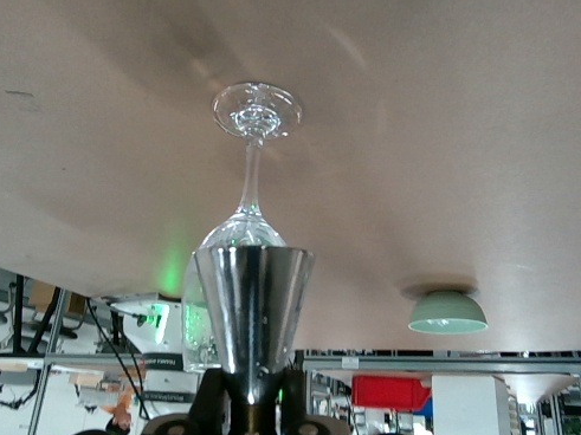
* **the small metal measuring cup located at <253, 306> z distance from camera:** 13.6 centimetres
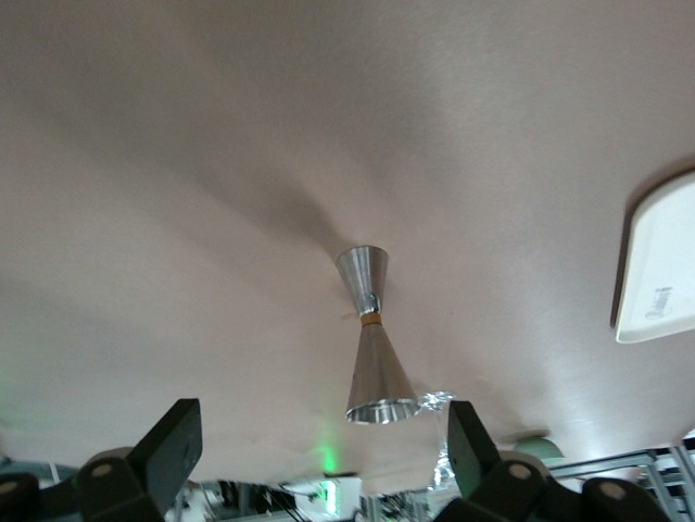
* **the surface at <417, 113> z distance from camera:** 21.7 centimetres
